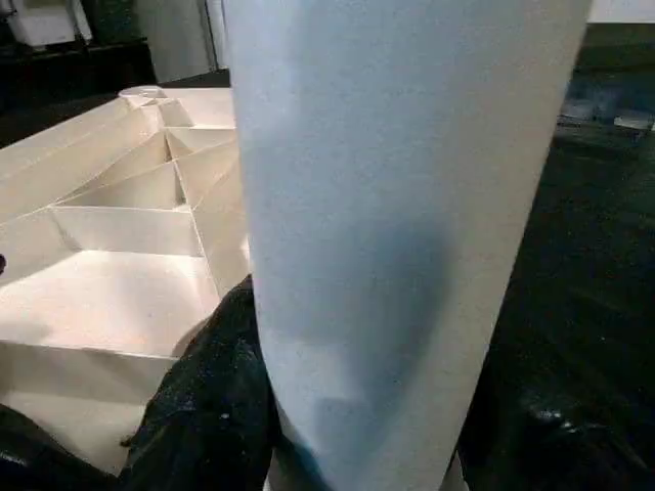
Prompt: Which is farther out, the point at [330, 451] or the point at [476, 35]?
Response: The point at [330, 451]

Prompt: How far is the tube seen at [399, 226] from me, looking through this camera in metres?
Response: 0.048 meters

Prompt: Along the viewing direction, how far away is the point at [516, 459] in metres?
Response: 0.067 meters

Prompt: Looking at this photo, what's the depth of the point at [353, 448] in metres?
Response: 0.070 meters

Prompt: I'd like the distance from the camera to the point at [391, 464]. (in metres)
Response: 0.072 meters

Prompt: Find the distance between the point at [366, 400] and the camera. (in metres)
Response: 0.064 meters

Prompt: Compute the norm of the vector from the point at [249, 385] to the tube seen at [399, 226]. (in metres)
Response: 0.040 meters

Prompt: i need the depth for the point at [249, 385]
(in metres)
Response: 0.069 meters

